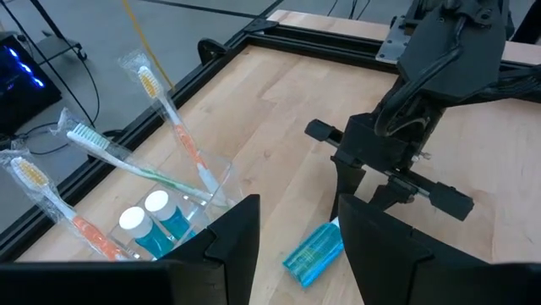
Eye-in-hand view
Prompt: If a hand at the photo's centre reaches for the toothbrush at x=150, y=84, does it go left or right?
[A] right
[B] left
Response: [B]

Prompt: If an object sitting exactly at the photo's centre swapped places with the white cap at x=136, y=223, which way would the white cap at x=136, y=223 move, right or left?
[A] right
[B] left
Response: [A]

Prompt: Using screen coordinates where y increases downward, is the dy needed to move a cursor from the white cap at x=136, y=223 to the toothbrush at x=150, y=84 positive or negative?
[A] negative
[B] positive
Response: [A]

